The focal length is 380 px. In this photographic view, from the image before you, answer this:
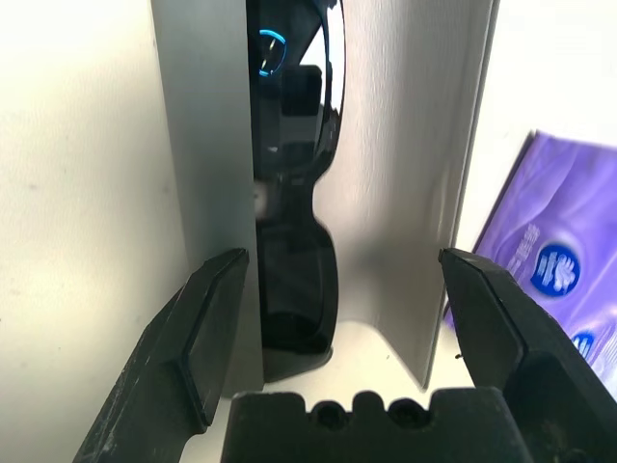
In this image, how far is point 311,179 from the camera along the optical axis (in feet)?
0.46

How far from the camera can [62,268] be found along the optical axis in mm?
127

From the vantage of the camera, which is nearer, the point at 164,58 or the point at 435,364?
the point at 164,58

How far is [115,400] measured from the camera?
67 millimetres

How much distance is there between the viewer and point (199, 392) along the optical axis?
0.08 meters

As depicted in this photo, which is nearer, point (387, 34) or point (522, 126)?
point (387, 34)

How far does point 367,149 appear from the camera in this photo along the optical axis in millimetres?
162

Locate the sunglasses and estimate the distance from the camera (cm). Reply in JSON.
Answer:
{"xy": [294, 260], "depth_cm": 14.2}

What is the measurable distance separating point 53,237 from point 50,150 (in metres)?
0.03

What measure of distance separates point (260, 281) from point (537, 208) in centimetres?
14.5

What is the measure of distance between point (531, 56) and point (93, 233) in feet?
0.68

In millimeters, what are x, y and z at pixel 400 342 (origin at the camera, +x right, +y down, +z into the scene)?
(43, 50, 167)

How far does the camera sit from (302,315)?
15.0 cm

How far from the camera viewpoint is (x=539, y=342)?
0.08m

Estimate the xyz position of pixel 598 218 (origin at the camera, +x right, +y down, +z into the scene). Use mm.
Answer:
(132, -5, 168)

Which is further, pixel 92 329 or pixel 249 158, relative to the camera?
pixel 92 329

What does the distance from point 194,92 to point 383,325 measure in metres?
0.14

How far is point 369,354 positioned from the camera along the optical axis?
0.700 ft
